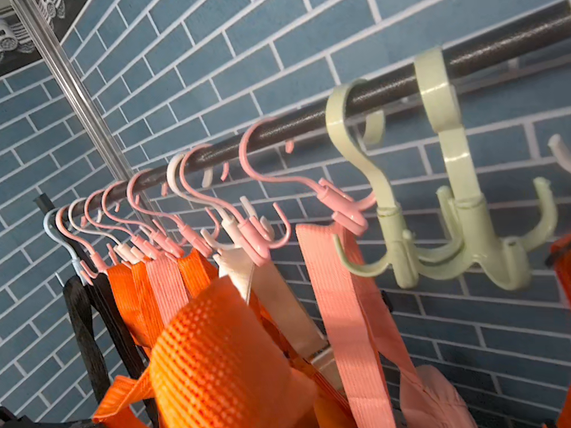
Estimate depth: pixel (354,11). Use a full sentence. The distance from the camera to pixel (354,11) is 0.423m.
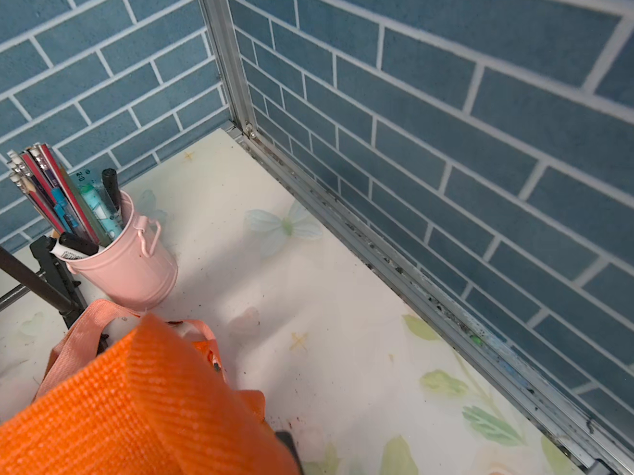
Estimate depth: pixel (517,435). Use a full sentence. The distance from the camera to pixel (517,435) is 0.306m.
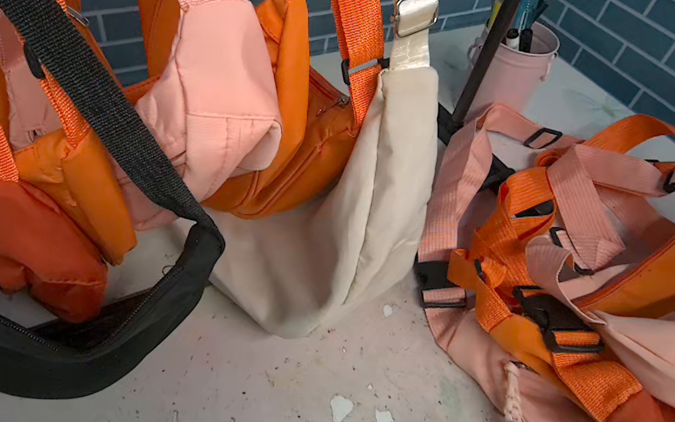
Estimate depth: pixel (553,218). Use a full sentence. The distance from the camera to pixel (553,218) is 0.536m.
